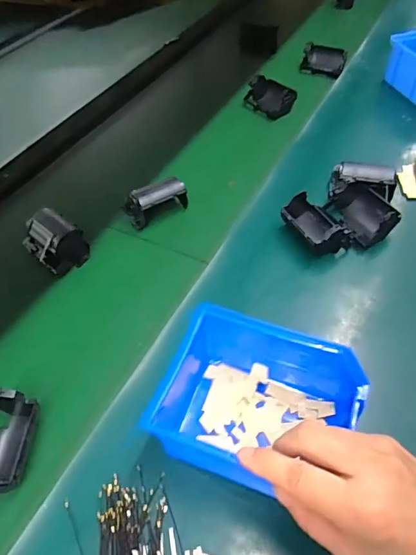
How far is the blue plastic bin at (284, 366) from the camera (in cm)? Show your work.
Endpoints: (175, 355), (355, 428)
Real span ≈ 14.6 cm
Span in the image = √((355 − 175)² + (428 − 355)²) = 194 px
Focal length ≈ 430 px
Distance from the camera = focal length × real span ÷ span in the image = 430 × 14.6 ÷ 194 = 32.4 cm
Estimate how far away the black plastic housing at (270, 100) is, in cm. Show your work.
Endpoints: (248, 83), (293, 105)
Real span ≈ 7.8 cm
Span in the image = √((293 − 248)² + (105 − 83)²) = 50 px
Distance from the camera = focal length × real span ÷ span in the image = 430 × 7.8 ÷ 50 = 67.1 cm
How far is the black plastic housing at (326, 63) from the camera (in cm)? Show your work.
Endpoints: (303, 56), (344, 65)
Real span ≈ 7.5 cm
Span in the image = √((344 − 303)² + (65 − 56)²) = 42 px
Distance from the camera = focal length × real span ÷ span in the image = 430 × 7.5 ÷ 42 = 76.8 cm
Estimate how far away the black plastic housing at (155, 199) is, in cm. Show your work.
Endpoints: (127, 214), (185, 187)
Real span ≈ 7.8 cm
Span in the image = √((185 − 127)² + (214 − 187)²) = 64 px
Distance from the camera = focal length × real span ÷ span in the image = 430 × 7.8 ÷ 64 = 52.4 cm
